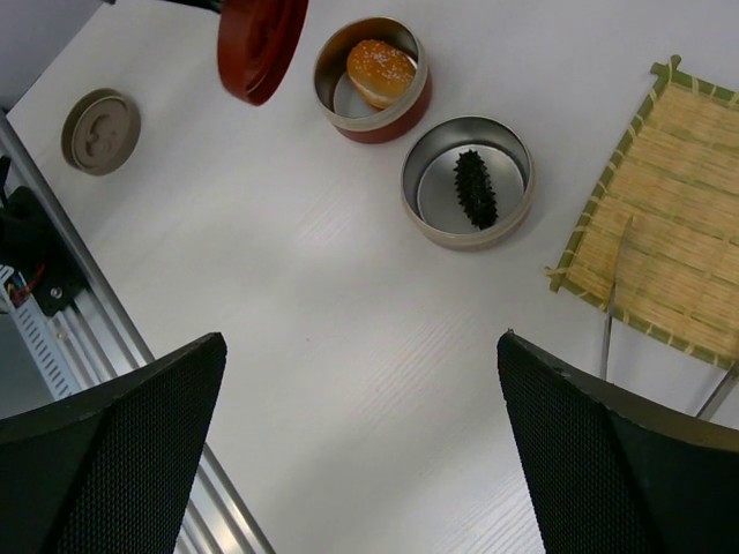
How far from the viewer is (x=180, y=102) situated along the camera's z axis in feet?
1.872

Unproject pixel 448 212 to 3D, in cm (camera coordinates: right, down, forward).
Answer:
(7.5, -6.4, 42.9)

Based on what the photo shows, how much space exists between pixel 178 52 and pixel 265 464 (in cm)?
52.3

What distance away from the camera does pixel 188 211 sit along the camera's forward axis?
1.755 feet

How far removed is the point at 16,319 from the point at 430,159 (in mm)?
571

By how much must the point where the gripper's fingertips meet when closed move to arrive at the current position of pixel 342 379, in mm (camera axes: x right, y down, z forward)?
(-23, 75, 290)

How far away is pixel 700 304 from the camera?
0.354 metres

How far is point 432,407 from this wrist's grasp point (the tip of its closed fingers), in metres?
0.282

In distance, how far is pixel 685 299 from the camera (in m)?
0.357

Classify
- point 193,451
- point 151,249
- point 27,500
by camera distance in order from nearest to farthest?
point 27,500 < point 193,451 < point 151,249

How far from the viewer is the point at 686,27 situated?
0.396 meters

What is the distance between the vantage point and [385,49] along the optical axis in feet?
1.401

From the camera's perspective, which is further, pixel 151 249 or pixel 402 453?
pixel 151 249

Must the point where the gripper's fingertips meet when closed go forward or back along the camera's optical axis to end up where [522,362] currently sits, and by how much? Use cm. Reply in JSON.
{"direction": "back", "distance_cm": 2.1}

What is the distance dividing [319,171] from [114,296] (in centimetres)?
29.9

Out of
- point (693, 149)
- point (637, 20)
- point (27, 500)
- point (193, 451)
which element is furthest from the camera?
point (637, 20)

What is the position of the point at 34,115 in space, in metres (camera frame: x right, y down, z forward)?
(-0.493, -0.242, 0.657)

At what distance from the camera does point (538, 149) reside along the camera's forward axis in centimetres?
41.9

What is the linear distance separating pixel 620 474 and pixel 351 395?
0.368m

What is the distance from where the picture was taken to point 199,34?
582 millimetres

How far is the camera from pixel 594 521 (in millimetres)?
87

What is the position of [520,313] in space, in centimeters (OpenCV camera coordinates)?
(13.3, 2.9, 39.9)

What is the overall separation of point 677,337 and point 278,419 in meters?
0.361

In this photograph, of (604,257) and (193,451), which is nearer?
(193,451)

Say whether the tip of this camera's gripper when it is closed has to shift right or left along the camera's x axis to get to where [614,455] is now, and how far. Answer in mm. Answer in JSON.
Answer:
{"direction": "right", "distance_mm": 48}

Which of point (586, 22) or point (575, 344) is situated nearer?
point (575, 344)

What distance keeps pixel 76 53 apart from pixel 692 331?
83.1cm
